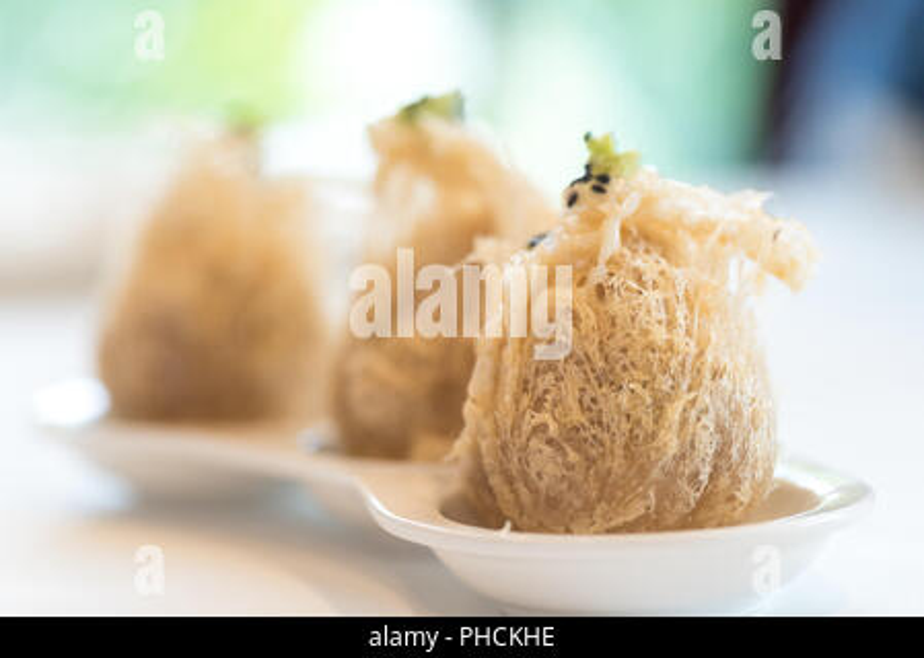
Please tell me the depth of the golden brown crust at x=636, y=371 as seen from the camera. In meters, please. about 0.305 metres
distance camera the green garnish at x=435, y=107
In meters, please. about 0.390 metres
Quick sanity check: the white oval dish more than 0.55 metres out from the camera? no
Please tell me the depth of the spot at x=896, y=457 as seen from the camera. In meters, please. about 0.447 metres
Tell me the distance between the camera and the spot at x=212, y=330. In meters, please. about 0.425 metres
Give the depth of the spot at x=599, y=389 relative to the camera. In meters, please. about 0.305 metres
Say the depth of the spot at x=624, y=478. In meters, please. about 0.304 metres
